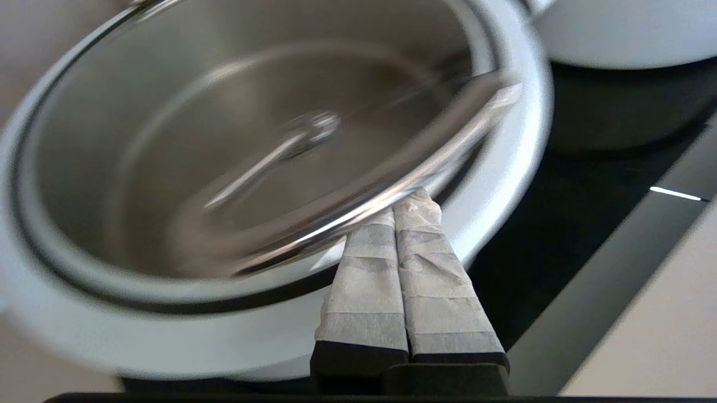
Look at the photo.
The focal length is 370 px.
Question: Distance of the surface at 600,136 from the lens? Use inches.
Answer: 13in.

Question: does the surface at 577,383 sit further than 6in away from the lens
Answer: Yep.

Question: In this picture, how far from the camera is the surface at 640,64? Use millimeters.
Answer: 331mm.

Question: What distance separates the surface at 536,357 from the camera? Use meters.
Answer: 0.24m.

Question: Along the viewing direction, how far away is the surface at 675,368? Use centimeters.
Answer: 22cm.

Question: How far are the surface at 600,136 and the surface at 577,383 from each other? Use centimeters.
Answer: 22cm.

